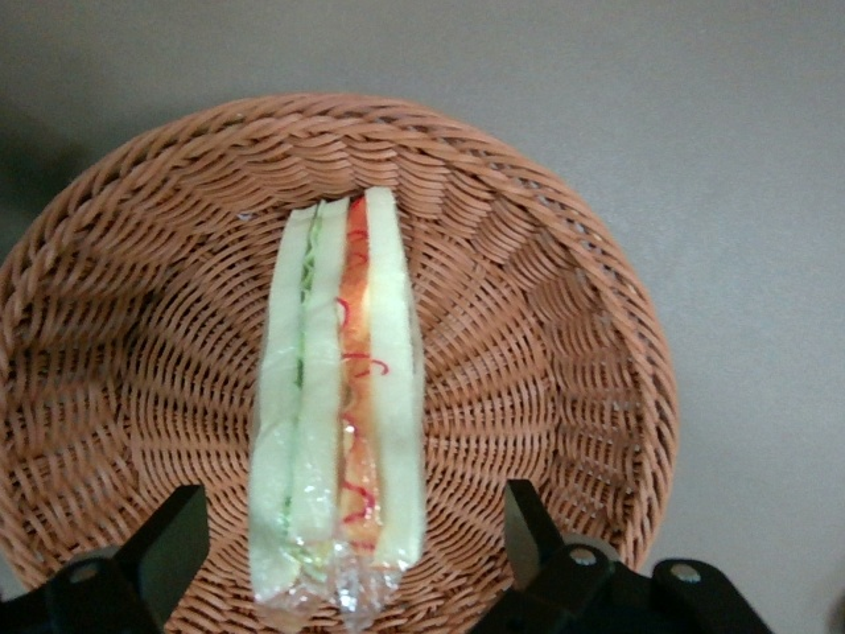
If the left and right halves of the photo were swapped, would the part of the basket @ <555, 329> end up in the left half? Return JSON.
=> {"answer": "yes"}
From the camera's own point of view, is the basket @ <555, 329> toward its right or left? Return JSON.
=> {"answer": "right"}
